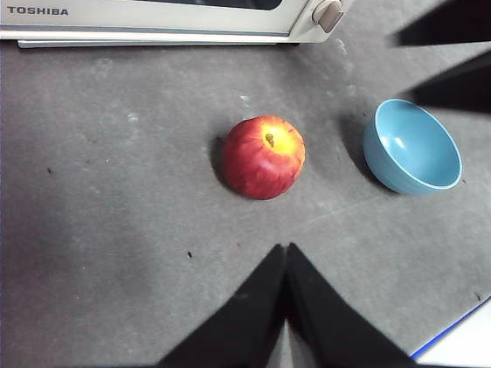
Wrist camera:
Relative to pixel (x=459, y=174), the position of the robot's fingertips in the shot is lower.
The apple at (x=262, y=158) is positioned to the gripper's left.
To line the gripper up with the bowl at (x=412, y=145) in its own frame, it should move 6.3 in right and 3.6 in down.
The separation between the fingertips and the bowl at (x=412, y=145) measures 16.5 in.
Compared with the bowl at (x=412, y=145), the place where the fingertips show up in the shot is lower.
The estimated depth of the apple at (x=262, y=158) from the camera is 13.2 in.
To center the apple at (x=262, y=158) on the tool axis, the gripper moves 0.8 in left and 1.8 in down.
